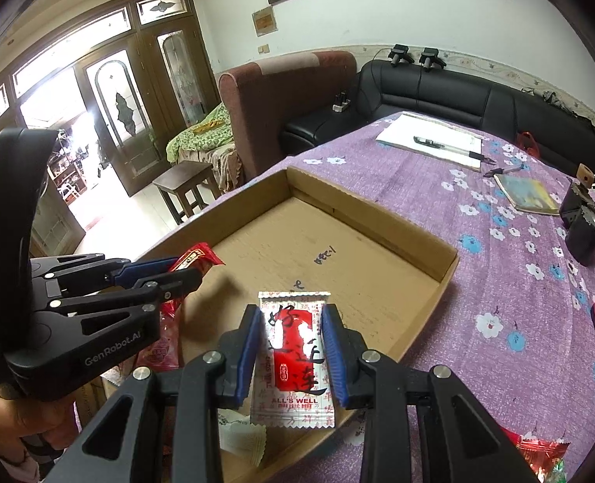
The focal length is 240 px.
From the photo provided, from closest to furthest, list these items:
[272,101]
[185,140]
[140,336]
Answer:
[140,336] < [272,101] < [185,140]

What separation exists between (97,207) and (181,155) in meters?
1.723

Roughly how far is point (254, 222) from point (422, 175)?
0.761 ft

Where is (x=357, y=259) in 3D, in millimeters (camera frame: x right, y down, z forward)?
(51, 15, 201)

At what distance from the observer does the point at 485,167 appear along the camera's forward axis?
0.938 ft

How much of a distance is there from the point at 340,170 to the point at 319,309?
0.232 meters

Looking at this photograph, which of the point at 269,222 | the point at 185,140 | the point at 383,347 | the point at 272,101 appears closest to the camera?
the point at 383,347

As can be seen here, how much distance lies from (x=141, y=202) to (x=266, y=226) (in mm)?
2542

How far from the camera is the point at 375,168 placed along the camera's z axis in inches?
12.01

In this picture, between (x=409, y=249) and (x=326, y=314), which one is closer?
(x=326, y=314)

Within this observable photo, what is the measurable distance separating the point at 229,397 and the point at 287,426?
0.043 m

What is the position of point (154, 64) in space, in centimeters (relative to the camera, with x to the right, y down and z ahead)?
(-166.2, -211.9, 185.2)

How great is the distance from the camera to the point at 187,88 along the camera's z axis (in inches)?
91.71

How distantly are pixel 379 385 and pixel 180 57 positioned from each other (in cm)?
338.2

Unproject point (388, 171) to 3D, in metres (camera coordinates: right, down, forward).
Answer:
(0.124, -0.095, 0.297)

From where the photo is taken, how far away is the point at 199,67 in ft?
7.448

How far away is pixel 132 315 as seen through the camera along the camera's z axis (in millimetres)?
87

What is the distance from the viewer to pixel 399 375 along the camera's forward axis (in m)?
0.063

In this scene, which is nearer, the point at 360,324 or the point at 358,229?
the point at 360,324

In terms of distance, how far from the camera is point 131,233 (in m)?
1.765

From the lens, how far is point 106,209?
2.272 meters

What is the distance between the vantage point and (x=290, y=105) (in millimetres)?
1188

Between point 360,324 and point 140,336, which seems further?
point 360,324
